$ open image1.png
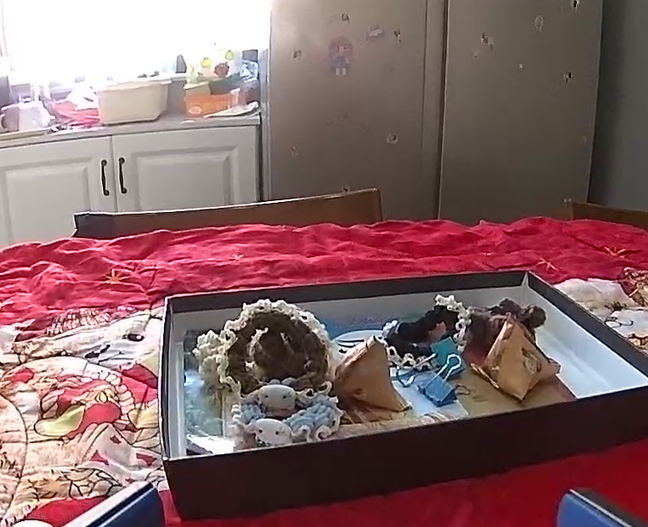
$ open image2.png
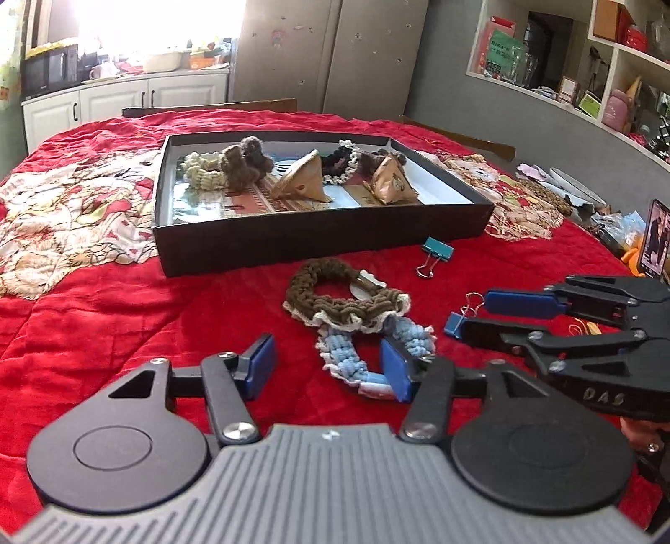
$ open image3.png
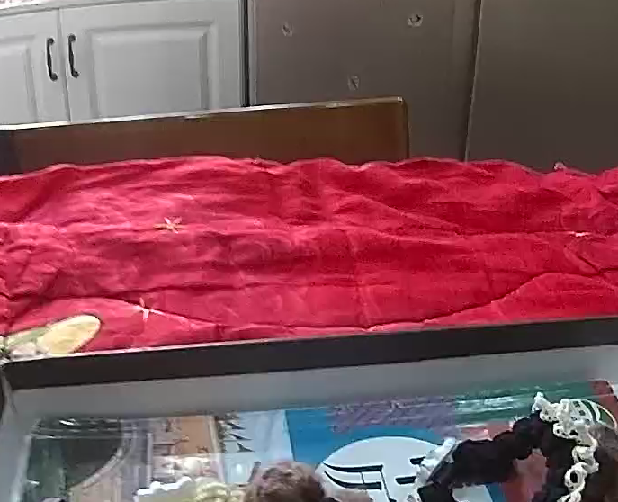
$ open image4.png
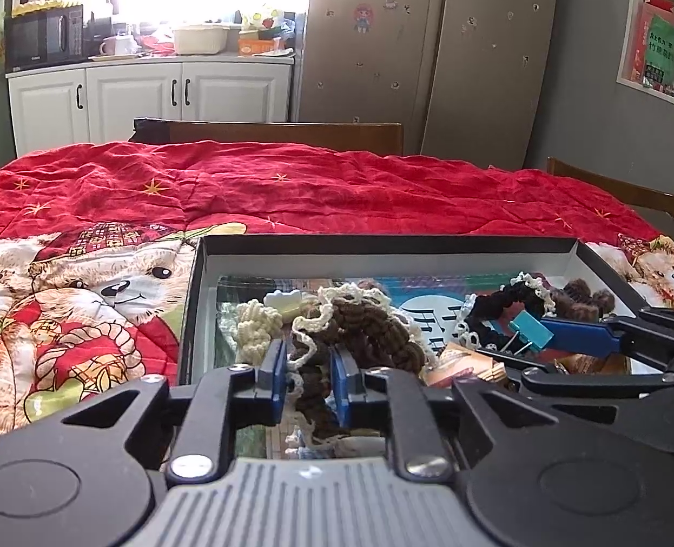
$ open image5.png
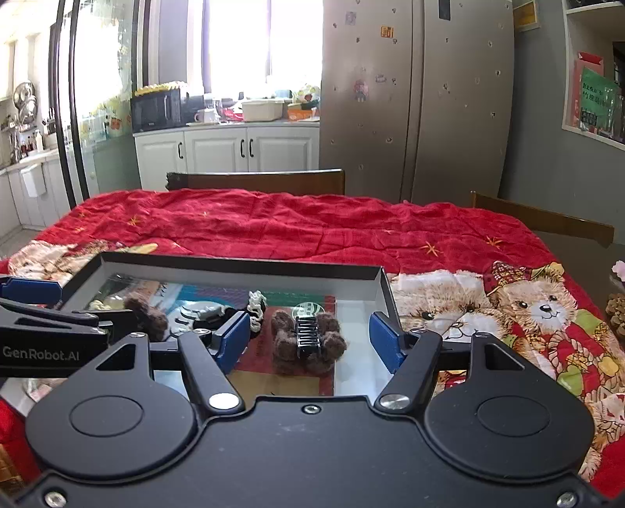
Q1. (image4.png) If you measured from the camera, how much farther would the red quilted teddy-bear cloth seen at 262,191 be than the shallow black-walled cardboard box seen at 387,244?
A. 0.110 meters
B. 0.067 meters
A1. A. 0.110 meters

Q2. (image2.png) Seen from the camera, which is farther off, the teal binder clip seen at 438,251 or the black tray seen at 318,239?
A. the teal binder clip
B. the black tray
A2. A. the teal binder clip

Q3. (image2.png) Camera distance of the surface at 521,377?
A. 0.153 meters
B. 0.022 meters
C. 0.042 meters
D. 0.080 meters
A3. D. 0.080 meters

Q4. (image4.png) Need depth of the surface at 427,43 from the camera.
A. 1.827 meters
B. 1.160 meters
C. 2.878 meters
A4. B. 1.160 meters

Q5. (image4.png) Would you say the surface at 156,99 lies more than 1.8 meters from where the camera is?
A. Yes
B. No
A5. B. No

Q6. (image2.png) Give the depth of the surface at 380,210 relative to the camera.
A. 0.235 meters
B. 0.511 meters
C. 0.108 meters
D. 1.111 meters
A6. A. 0.235 meters

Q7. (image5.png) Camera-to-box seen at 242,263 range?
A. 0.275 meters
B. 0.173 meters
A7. A. 0.275 meters

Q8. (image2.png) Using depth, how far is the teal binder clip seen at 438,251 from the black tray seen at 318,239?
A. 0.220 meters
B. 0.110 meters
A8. B. 0.110 meters

